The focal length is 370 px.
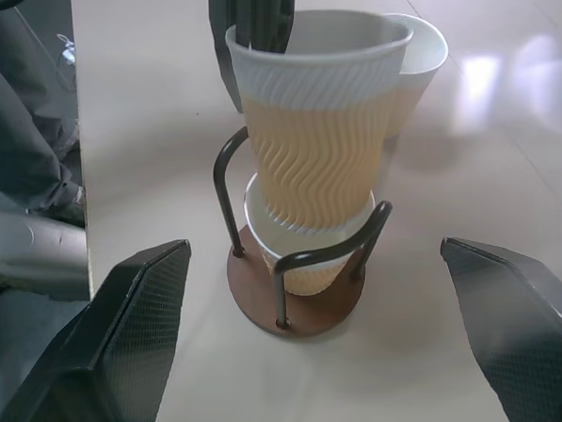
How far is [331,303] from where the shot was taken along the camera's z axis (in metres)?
0.260

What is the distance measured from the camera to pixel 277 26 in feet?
0.475

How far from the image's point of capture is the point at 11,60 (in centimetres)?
92.4

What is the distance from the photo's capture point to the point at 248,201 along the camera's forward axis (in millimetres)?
205

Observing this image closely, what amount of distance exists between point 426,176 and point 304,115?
0.226 m

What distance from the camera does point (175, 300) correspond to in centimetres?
9.1

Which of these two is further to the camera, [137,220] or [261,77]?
[137,220]

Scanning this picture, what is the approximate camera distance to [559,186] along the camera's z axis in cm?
32.2

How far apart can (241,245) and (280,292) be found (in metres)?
0.079

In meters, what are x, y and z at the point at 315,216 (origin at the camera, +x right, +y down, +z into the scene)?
(0.016, 0.002, 0.170)

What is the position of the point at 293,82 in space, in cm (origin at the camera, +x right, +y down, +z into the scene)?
(0.4, -4.2, 12.3)

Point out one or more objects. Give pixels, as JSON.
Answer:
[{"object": "wire cup holder", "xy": [296, 301]}]

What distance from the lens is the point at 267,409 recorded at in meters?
0.232

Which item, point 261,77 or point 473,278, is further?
point 261,77

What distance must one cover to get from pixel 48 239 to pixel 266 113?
1.110ft

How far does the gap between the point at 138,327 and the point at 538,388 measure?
73 millimetres

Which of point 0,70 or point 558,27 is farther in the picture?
point 0,70

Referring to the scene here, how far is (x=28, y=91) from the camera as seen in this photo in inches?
39.23
